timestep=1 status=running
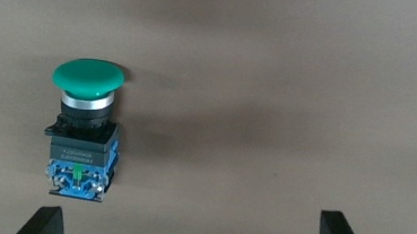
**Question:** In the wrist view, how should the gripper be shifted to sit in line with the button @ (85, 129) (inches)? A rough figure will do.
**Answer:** Left by 3 inches, up by 0 inches

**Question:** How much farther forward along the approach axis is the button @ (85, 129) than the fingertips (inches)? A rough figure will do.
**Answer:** About 3 inches

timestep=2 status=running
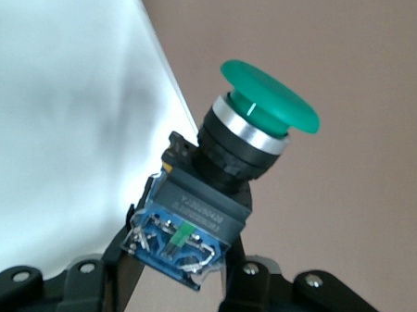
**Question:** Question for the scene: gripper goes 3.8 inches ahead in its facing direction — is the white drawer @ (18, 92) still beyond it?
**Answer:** Yes

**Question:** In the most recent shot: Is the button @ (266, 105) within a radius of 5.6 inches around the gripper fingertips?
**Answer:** Yes

